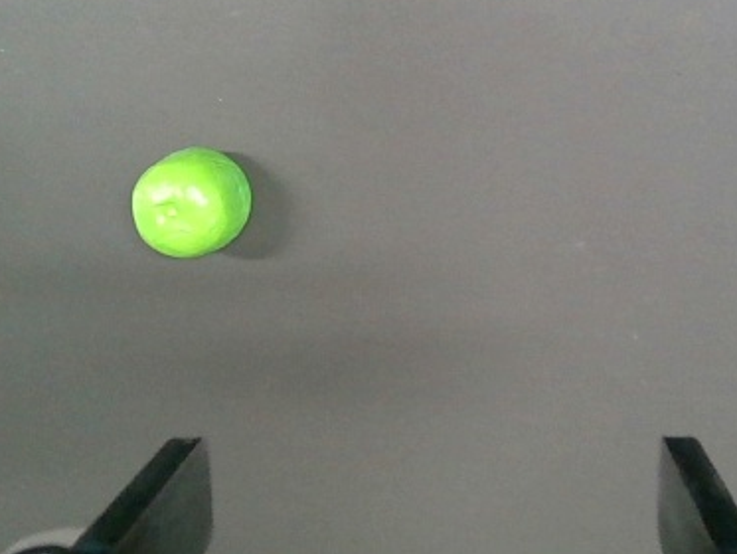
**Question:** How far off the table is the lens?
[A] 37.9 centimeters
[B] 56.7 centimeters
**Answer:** [B]

